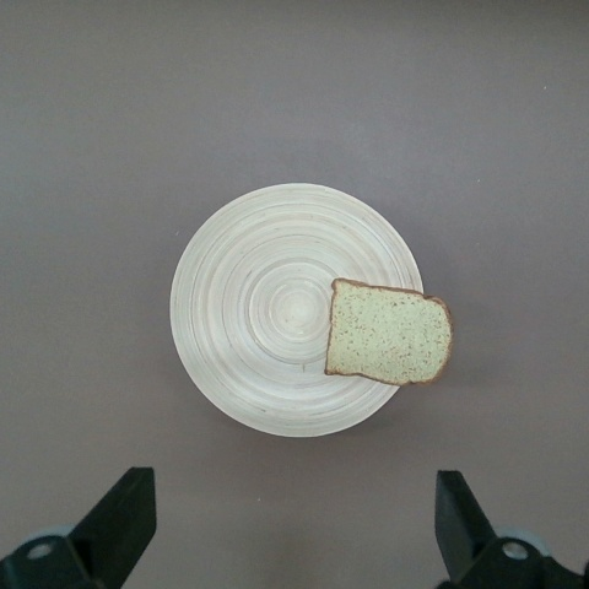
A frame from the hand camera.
<question>How far is the bread located at (389, 334) from where the picture was taken (cm)? Return JSON.</question>
<answer>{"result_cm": 53.7}</answer>
<question>As viewed from the wrist camera, by how much is the plate located at (263, 307) above or below the gripper's line (cm)? Return JSON. Positive means up.</question>
<answer>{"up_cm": 1.6}</answer>
<question>Forward gap along the approach axis between gripper tips and the plate located at (263, 307) (cm)? Return JSON.</question>
<answer>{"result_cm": 42.2}</answer>
<question>Check whether the bread located at (389, 334) lies right of the TCP. Return JSON.</question>
<answer>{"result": true}</answer>
<question>Figure out whether the plate located at (263, 307) lies left or right of the hand. Return JSON.</question>
<answer>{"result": "left"}</answer>
